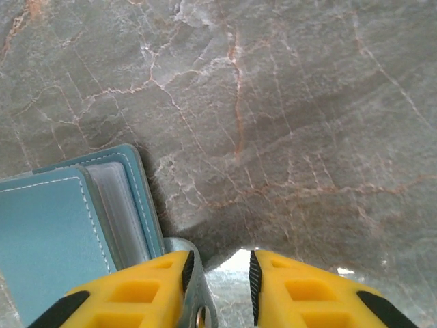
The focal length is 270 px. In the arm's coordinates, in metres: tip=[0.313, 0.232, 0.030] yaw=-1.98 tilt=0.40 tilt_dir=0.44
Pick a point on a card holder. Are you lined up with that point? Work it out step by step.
Card holder: pixel (61, 232)
Spot straight below the gripper: (232, 245)
Error right in the picture ≈ -0.056 m
Error up in the picture ≈ 0.009 m
Picture right, in the arm's axes = (cos(yaw), sin(yaw)) = (cos(-1.98), sin(-1.98)) = (-0.398, -0.917)
Picture up, in the arm's axes = (-sin(yaw), cos(yaw)) = (0.917, -0.398)
Move = error right × picture right + error up × picture up = -0.056 × (-0.398, -0.917) + 0.009 × (0.917, -0.398) = (0.031, 0.048) m
Goal = tip + move = (0.313, 0.232) + (0.031, 0.048) = (0.344, 0.280) m
Length of the move = √(0.031² + 0.048²) = 0.057 m
Lined up (within 0.02 m)? 0.057 ≥ 0.02, so no
